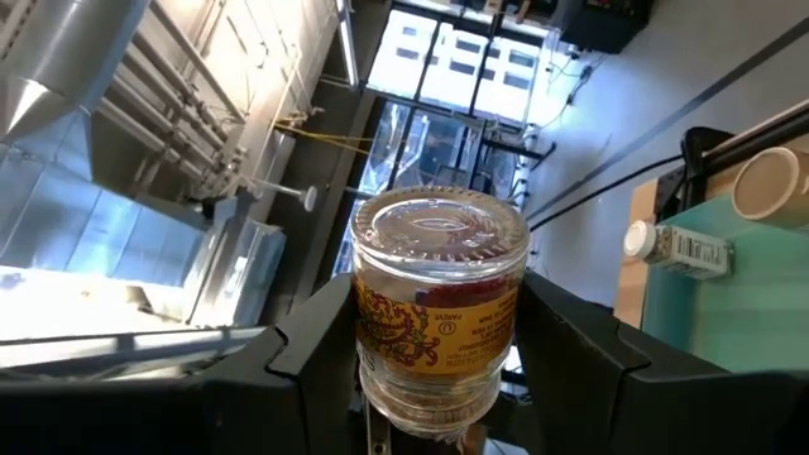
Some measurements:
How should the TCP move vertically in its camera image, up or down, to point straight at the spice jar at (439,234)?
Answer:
up
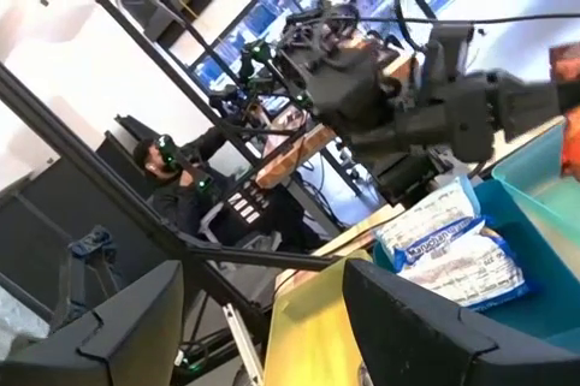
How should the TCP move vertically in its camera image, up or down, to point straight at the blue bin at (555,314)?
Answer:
down
